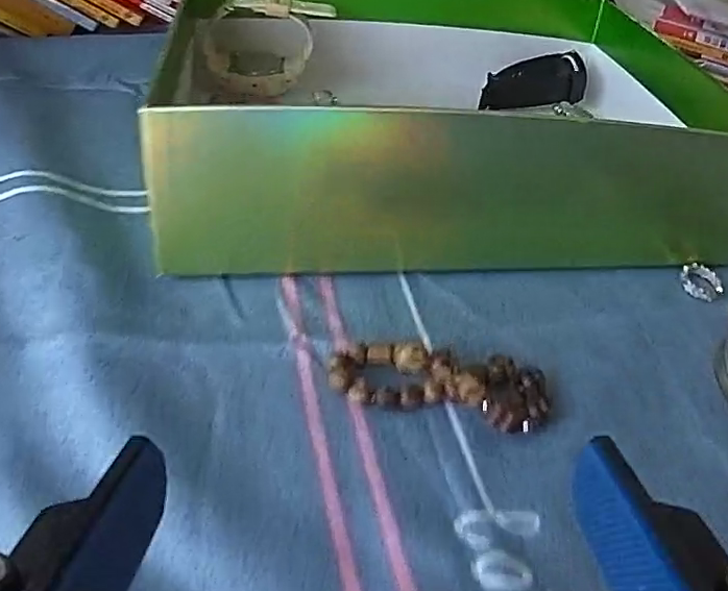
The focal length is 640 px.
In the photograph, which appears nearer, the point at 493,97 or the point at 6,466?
the point at 6,466

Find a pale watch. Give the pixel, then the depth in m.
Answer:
(258, 51), 0.356 m

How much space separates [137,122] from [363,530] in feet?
0.85

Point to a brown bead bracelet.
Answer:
[440, 385]

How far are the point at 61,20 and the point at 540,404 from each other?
420 millimetres

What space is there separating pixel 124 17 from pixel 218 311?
300 mm

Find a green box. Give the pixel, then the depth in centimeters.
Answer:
(461, 197), 23.3 centimeters

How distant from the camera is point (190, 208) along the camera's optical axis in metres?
0.22

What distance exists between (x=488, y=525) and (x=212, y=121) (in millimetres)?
152

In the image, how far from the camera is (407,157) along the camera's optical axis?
21.9 centimetres

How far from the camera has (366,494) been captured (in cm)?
18.2

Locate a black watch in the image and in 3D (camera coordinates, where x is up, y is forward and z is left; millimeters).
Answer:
[534,82], at (133, 378, -107)

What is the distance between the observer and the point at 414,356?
21.3 cm

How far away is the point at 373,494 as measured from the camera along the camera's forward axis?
18.3 cm

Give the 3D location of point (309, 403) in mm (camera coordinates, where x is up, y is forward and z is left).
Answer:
(-35, 206, 18)

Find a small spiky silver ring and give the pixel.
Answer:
[703,280]

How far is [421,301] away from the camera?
24.7cm

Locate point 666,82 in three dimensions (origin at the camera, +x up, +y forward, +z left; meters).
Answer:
(0.123, 0.330, -0.177)

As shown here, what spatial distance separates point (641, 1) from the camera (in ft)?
1.56

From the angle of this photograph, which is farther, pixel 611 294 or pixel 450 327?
pixel 611 294

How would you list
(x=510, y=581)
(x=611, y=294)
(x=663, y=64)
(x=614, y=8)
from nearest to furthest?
(x=510, y=581)
(x=611, y=294)
(x=663, y=64)
(x=614, y=8)

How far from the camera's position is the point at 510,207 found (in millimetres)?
240
